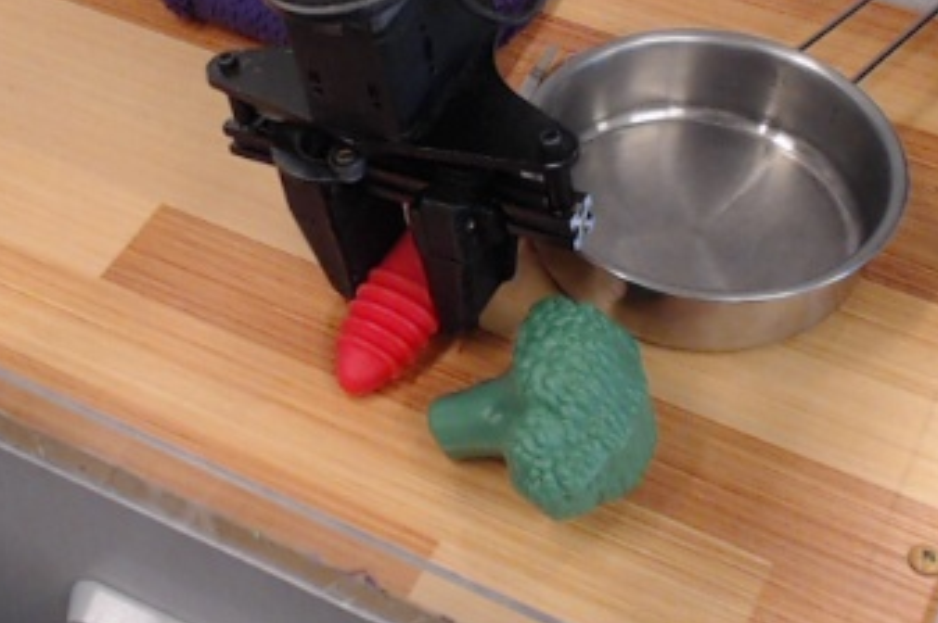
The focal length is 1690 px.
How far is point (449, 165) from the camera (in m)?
0.409
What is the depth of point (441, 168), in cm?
40.9
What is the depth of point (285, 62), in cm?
42.4
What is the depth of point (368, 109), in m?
0.389
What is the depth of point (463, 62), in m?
0.403
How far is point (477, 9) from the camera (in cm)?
40.3
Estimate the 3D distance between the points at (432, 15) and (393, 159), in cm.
4.5
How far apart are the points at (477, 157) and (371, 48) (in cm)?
3.5
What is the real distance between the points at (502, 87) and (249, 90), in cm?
6.5
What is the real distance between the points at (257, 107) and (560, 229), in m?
0.090
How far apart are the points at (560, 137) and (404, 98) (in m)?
0.036
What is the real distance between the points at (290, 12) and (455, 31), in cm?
4.8
